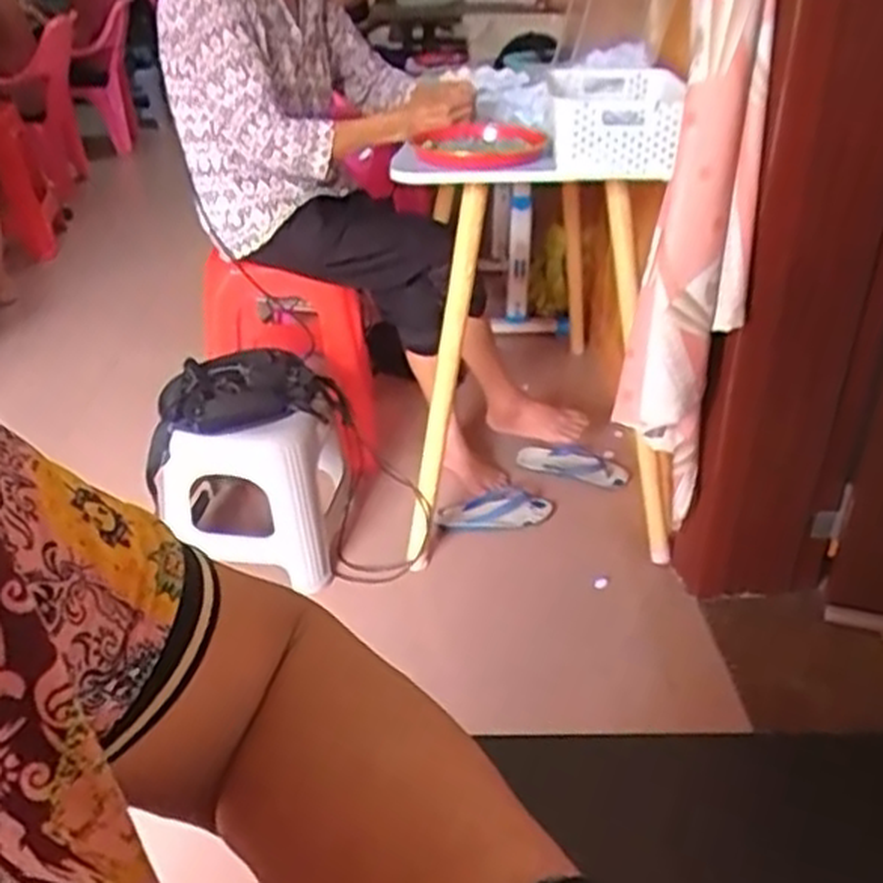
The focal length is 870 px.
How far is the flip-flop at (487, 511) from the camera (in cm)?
180.9
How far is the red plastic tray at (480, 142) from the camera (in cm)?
140.6
